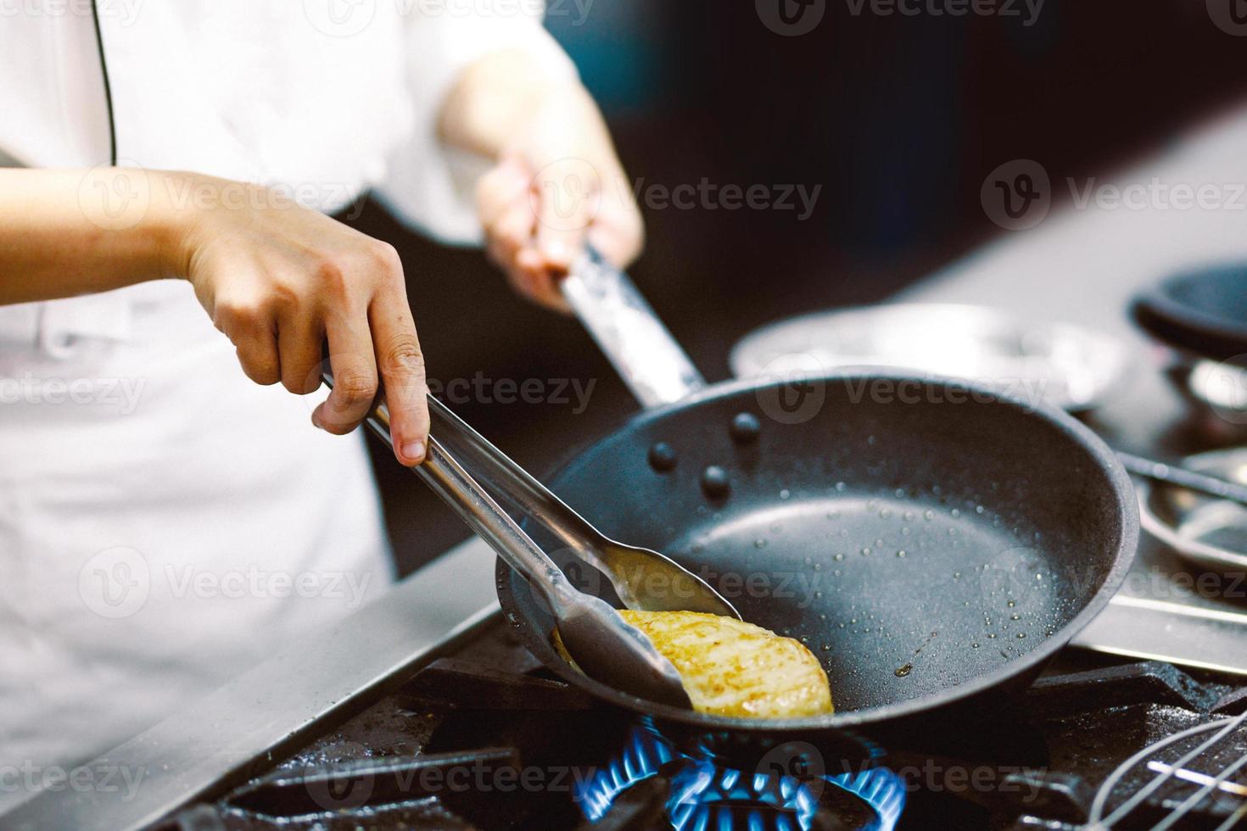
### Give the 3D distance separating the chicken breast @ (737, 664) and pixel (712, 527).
Roughly 16.4 cm.

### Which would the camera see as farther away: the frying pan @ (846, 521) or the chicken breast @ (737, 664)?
The frying pan.

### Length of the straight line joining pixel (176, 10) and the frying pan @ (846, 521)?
Roughly 43.4 cm.

